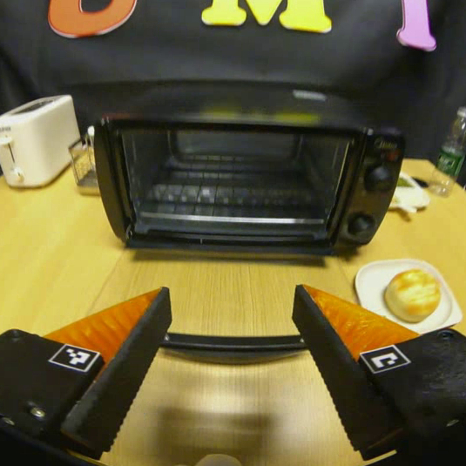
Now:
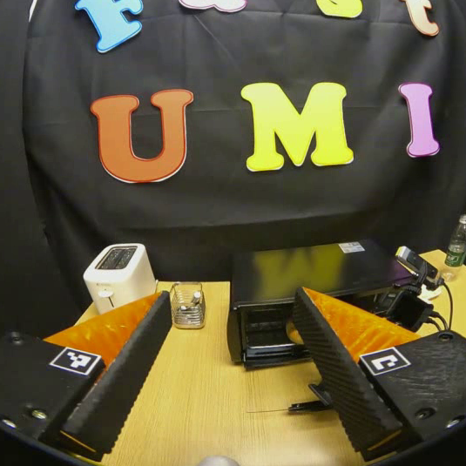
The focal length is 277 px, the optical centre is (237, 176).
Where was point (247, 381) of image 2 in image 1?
[129, 265]
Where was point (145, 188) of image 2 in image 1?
[88, 43]
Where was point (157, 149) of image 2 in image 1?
[105, 2]
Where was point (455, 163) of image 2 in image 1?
[455, 74]
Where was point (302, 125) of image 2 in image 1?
out of view
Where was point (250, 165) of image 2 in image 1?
[205, 17]
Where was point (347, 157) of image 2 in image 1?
[324, 25]
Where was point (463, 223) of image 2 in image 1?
[462, 117]
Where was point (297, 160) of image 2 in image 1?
[262, 18]
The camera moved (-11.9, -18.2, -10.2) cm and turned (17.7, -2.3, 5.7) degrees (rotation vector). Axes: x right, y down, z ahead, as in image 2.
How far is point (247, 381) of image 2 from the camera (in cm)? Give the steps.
Match in image 1: (129, 265)
Lens distortion: too large to triangulate
Depth ≈ 35.5 cm
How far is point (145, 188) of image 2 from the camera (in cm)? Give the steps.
Match in image 1: (88, 43)
Lens distortion: too large to triangulate
Depth ≈ 74.6 cm
